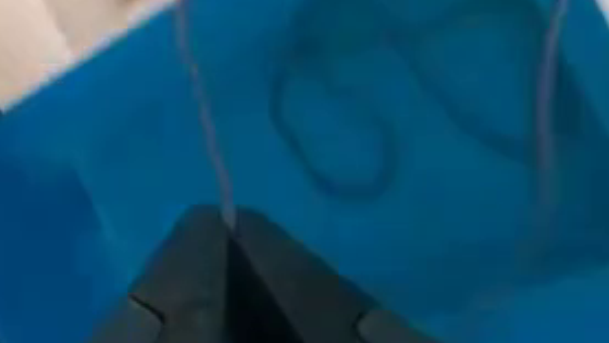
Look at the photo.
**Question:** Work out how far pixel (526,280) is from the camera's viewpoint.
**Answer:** 23.1 centimeters

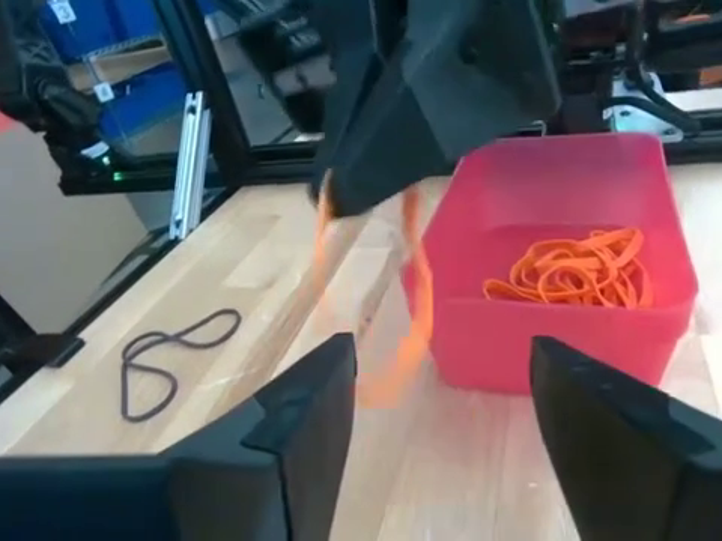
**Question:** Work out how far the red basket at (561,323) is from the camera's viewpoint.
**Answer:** 19.9 centimeters

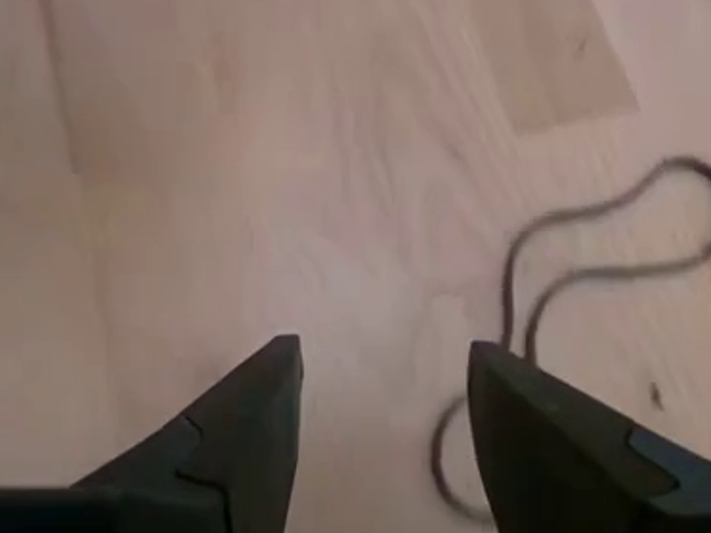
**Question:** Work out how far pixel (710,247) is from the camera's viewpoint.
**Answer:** 20.4 centimeters

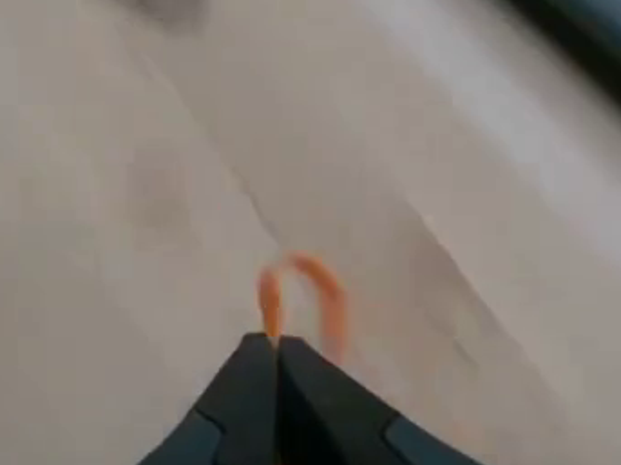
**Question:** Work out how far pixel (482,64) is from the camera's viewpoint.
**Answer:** 23.9 centimeters

